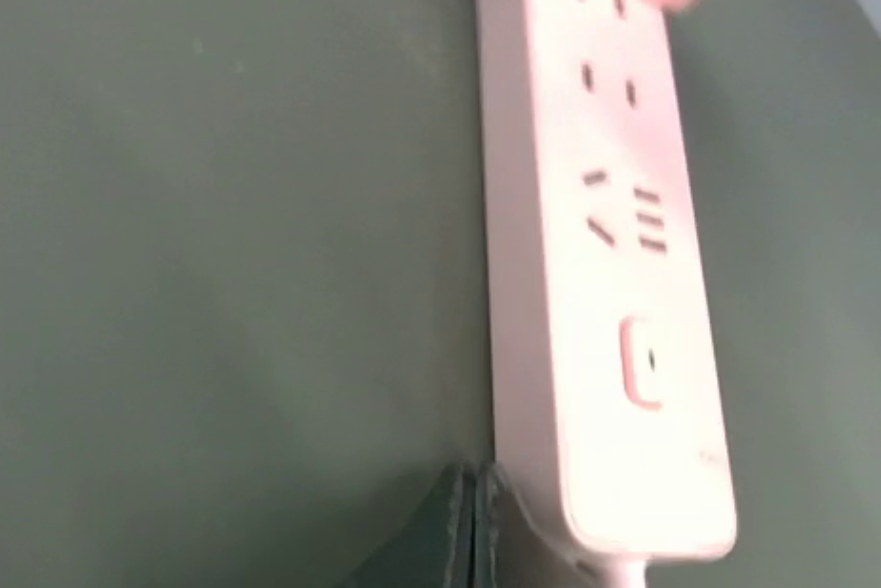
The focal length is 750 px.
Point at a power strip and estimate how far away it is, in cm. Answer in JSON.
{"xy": [607, 421], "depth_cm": 13.8}
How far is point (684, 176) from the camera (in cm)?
17.2
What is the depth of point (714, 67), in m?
0.242
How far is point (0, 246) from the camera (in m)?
0.120
